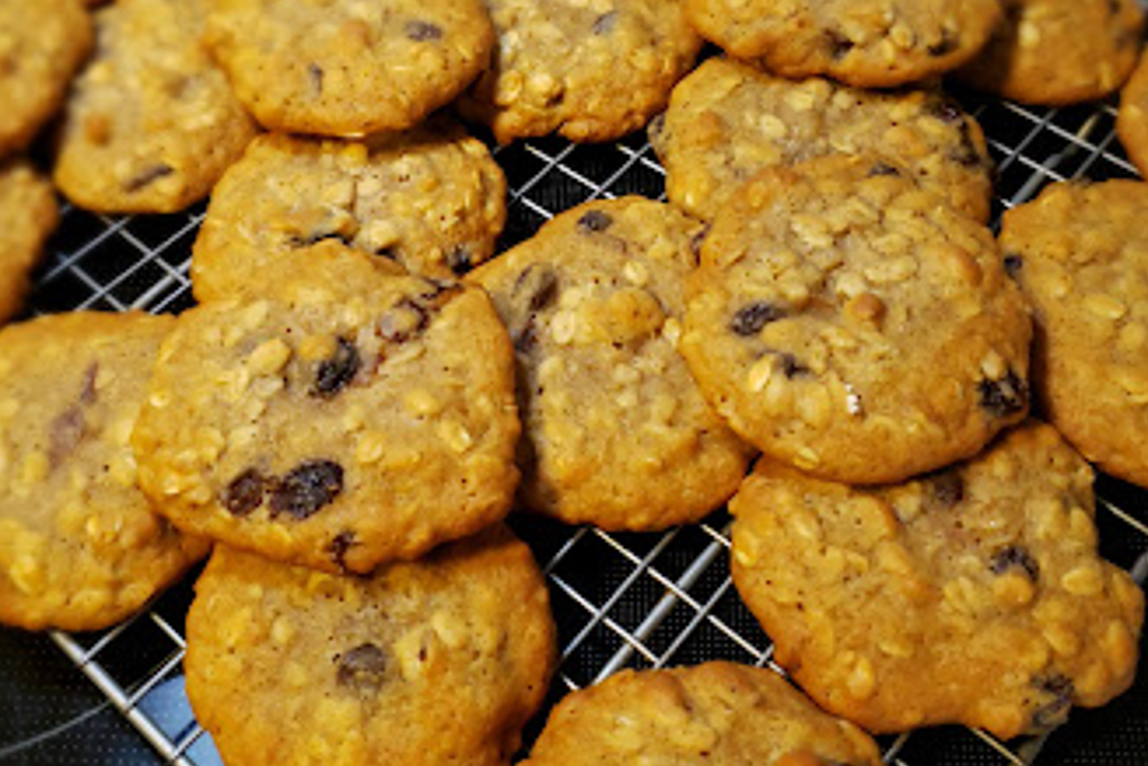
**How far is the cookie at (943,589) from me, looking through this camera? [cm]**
32.1 cm

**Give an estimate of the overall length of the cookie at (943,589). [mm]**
75 mm

